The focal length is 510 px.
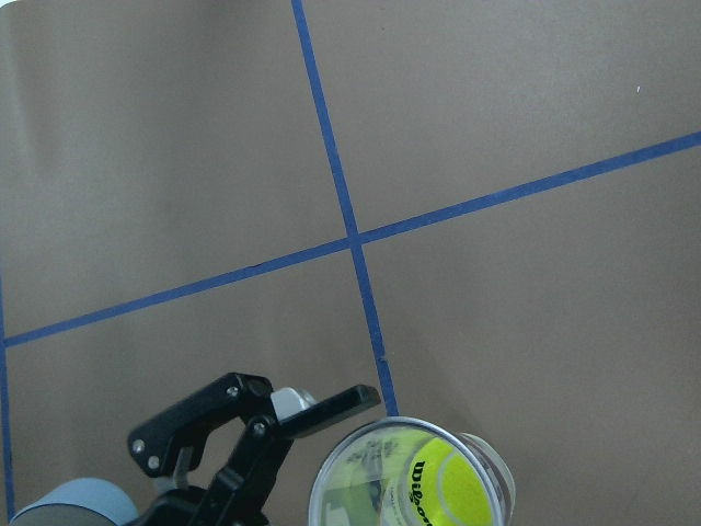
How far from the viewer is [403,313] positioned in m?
0.42

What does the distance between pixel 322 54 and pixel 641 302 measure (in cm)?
34.8

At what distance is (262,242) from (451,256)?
173 millimetres

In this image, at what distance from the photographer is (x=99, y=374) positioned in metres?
0.50

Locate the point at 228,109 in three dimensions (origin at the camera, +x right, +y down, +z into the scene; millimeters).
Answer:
(-121, -151, 500)

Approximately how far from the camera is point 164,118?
0.52m

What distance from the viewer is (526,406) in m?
0.38

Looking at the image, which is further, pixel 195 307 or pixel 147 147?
pixel 147 147

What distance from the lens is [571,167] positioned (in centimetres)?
40.0

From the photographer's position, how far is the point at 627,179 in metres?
0.39

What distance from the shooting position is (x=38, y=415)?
20.03 inches

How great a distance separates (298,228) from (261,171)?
0.07 meters

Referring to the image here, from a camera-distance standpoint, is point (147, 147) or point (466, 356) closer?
point (466, 356)

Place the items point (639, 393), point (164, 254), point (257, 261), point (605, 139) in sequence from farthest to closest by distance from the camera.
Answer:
point (164, 254) > point (257, 261) > point (605, 139) > point (639, 393)

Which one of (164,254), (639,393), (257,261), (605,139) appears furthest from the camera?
(164,254)

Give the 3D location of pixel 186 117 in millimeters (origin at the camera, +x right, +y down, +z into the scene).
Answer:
(-166, -145, 512)

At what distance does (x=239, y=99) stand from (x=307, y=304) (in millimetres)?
217

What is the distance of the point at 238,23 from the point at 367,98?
0.17 meters

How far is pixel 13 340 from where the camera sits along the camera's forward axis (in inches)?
20.98

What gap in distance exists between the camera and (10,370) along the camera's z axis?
1.733 feet

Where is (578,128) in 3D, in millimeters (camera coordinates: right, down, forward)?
(182, -106, 402)

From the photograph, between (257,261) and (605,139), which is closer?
(605,139)

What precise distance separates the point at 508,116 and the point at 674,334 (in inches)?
8.20
